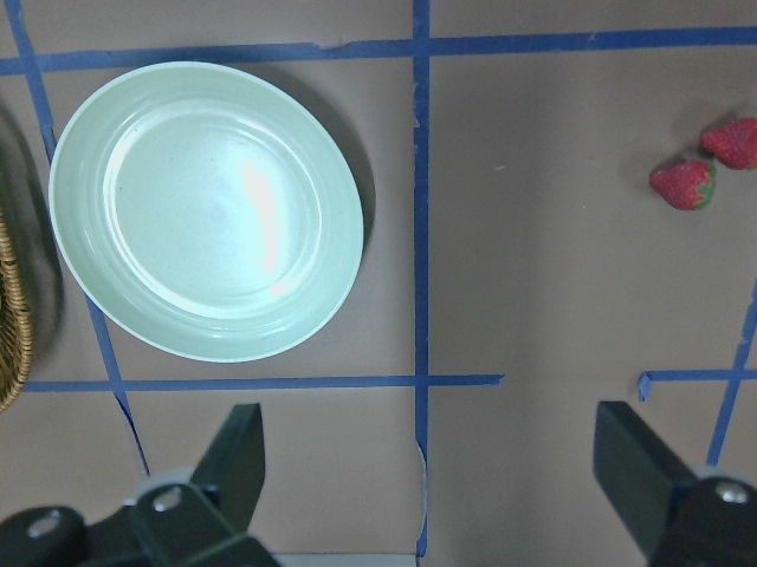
How would the gripper need to translate, in its own coordinates, for its tips to touch the strawberry seen at [684, 186]? Report lengths in centimetres.
right 16.2 cm; up 5.9 cm; forward 19.3 cm
